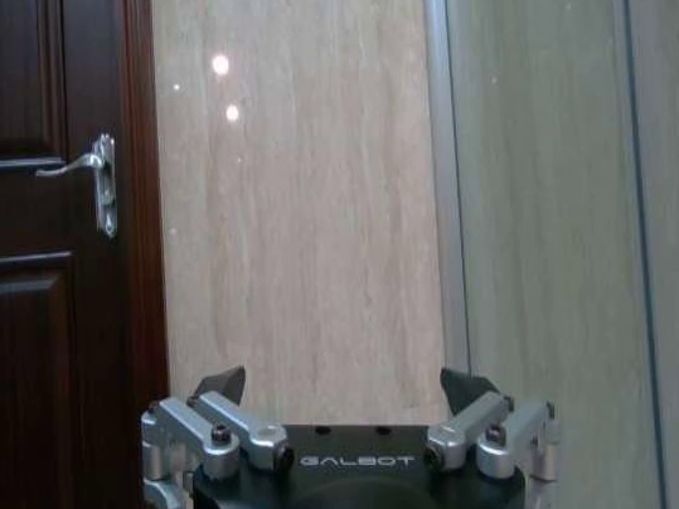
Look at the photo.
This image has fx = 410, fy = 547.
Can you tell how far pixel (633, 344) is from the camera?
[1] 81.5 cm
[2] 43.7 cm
2
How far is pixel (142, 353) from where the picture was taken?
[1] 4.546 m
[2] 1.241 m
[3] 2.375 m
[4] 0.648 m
4
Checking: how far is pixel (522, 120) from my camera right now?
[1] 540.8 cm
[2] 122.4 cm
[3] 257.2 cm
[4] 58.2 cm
4
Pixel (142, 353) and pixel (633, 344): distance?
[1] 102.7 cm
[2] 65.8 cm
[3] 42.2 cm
2
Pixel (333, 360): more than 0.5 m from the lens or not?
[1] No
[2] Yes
2
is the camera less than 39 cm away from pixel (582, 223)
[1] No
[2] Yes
1
